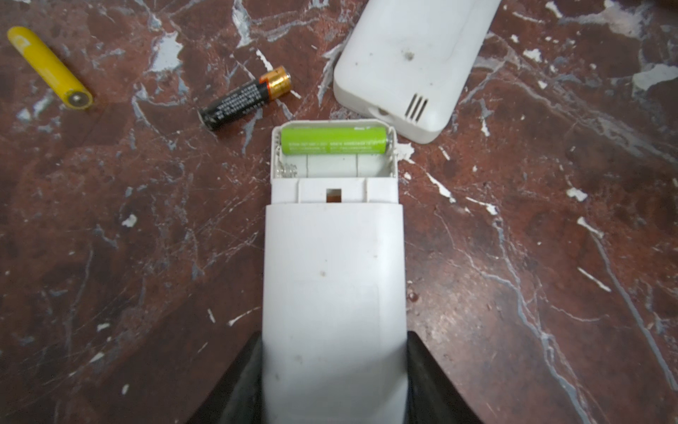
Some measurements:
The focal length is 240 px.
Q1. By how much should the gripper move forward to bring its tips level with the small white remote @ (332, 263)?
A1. 7mm from the fingertips.

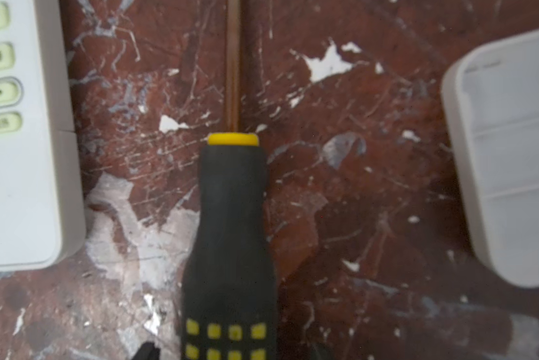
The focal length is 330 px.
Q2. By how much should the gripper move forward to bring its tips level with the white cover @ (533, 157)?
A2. 13mm from the fingertips.

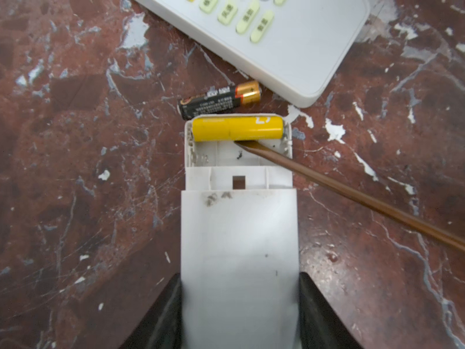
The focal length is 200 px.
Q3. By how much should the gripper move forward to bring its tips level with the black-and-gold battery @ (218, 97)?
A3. 43mm from the fingertips.

